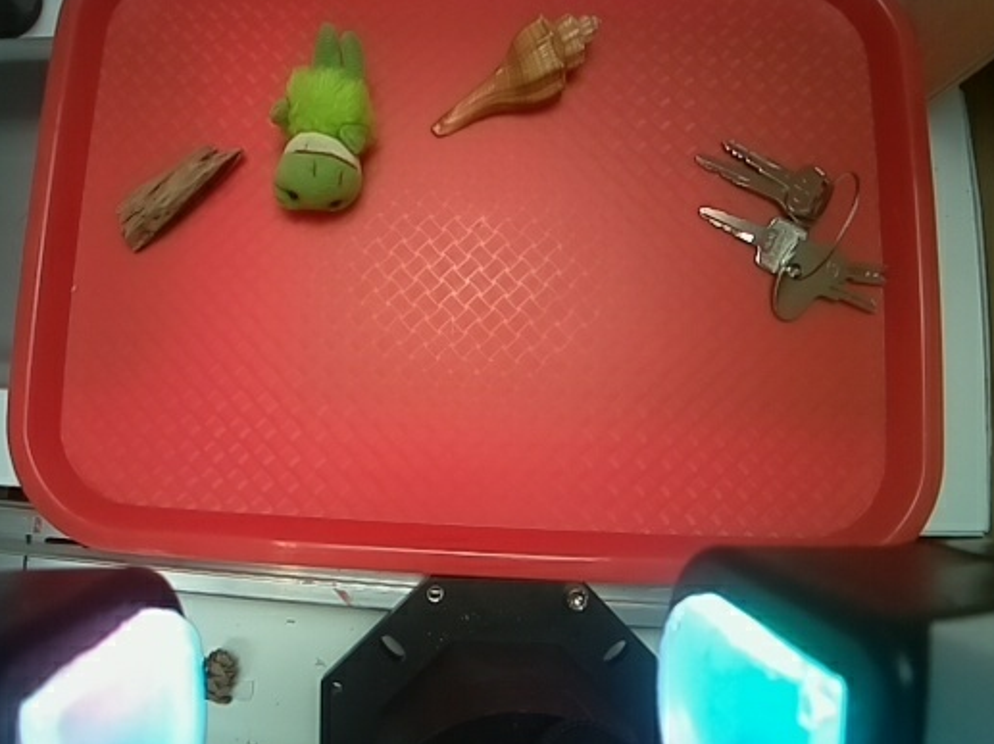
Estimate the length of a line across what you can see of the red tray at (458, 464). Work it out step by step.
Actual size ≈ 41.5 cm
Opposite edges: (30, 223), (935, 266)
Size in the image = √((935 − 30)² + (266 − 223)²) = 906 px
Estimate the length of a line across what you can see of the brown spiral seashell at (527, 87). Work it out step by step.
Actual size ≈ 2.6 cm
Opposite edges: (503, 64), (545, 103)
Size in the image = √((545 − 503)² + (103 − 64)²) = 57 px
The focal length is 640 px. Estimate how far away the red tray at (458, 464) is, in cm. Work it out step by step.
Distance from the camera = focal length × actual size ÷ size in the image = 640 × 41.5 ÷ 906 = 29.3 cm
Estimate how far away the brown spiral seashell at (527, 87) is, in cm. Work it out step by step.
Distance from the camera = focal length × actual size ÷ size in the image = 640 × 2.6 ÷ 57 = 29.2 cm
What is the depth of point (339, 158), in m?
0.271
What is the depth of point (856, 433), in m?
0.275
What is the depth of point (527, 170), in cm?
29.2
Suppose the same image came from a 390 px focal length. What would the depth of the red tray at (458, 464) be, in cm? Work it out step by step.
Distance from the camera = focal length × actual size ÷ size in the image = 390 × 41.5 ÷ 906 = 17.9 cm
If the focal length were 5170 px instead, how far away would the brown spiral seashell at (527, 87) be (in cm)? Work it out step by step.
Distance from the camera = focal length × actual size ÷ size in the image = 5170 × 2.6 ÷ 57 = 235.8 cm
